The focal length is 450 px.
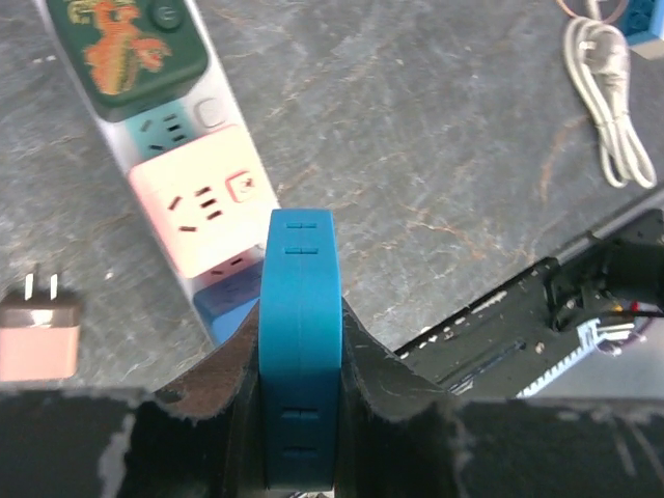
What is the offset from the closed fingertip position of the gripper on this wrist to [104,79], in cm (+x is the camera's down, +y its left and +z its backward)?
(-9.2, 8.8, -3.8)

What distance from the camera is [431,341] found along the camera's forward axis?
1.351ft

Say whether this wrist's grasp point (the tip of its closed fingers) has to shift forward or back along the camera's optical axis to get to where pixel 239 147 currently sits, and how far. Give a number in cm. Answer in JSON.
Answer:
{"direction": "forward", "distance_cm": 6.8}

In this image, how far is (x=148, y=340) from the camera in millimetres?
295

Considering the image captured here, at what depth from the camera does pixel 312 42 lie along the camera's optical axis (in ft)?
1.06

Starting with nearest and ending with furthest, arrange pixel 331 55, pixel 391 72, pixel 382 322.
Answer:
pixel 331 55, pixel 391 72, pixel 382 322

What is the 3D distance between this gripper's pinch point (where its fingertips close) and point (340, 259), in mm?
208

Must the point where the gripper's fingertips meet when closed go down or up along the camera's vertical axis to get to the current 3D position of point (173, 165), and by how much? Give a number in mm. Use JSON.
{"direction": "up", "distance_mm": 58}

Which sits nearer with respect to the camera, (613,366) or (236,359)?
(236,359)

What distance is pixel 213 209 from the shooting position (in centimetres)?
21.5

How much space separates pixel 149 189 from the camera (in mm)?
201

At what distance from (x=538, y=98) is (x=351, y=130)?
0.21 meters

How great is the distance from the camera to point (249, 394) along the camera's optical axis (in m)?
0.09

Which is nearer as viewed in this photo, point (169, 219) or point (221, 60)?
point (169, 219)

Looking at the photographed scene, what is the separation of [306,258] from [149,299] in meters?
0.22

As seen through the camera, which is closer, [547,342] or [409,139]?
[409,139]

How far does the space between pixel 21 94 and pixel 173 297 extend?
0.15 meters

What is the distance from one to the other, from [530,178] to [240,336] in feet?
1.35

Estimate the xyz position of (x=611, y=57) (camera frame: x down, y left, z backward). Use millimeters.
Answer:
(-177, -258, -427)

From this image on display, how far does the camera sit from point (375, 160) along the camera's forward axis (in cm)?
36.0

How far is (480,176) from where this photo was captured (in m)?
0.41

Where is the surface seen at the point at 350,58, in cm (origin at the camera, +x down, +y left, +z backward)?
(-14.3, -1.3, -33.8)

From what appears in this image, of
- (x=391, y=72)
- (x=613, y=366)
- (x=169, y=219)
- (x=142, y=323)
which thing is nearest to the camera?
(x=169, y=219)

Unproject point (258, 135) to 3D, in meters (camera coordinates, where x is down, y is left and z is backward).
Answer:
(-0.080, 0.052, -0.313)

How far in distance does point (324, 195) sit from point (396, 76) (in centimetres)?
11.4

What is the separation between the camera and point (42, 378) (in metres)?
0.24

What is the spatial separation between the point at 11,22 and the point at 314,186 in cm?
20.9
